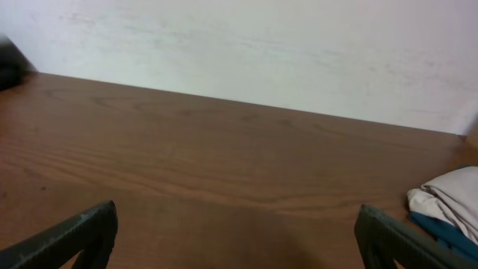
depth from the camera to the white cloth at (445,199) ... 31.7 cm.
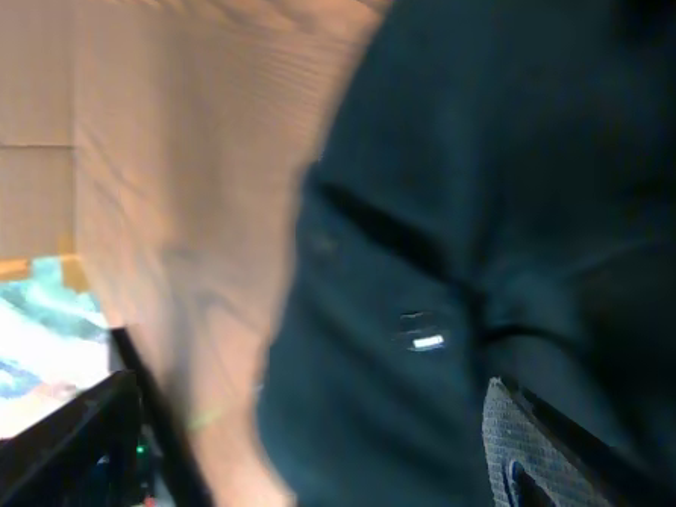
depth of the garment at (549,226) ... 11.6 cm.
